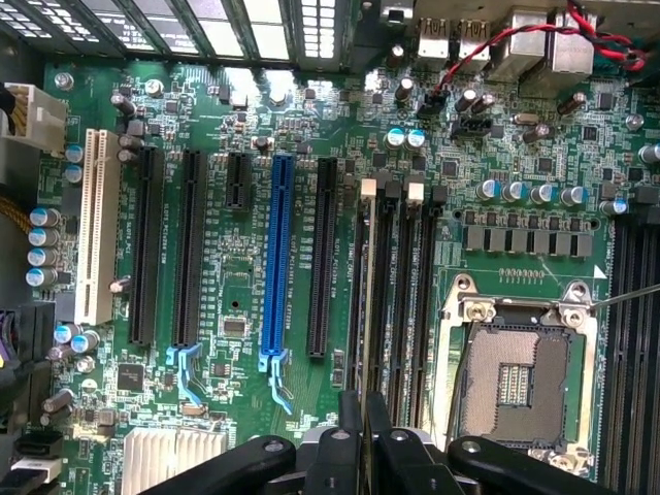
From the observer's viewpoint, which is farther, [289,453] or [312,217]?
[312,217]

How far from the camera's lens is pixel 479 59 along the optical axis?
0.583 feet

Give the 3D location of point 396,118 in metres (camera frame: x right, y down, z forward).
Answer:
(0.032, -0.064, 0.194)

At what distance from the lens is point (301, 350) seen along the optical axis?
0.19 m

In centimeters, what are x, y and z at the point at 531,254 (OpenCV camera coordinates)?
(9.7, 0.1, 19.4)

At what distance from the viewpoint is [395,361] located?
7.56 inches

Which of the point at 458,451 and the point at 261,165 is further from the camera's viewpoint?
the point at 261,165

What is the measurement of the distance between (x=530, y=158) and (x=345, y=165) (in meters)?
0.09

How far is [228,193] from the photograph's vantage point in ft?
0.61

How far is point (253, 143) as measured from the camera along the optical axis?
0.19 metres

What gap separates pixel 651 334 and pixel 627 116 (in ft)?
0.35

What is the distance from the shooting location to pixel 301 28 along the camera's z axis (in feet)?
0.51

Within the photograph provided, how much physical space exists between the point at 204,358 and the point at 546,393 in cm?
16.5

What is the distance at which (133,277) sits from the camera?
7.33 inches

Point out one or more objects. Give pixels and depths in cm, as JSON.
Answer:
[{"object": "open CPU socket", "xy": [516, 382], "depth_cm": 19.4}, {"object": "ram", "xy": [366, 299], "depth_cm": 18.8}]

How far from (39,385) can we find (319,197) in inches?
6.02

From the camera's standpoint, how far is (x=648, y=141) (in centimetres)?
19.5
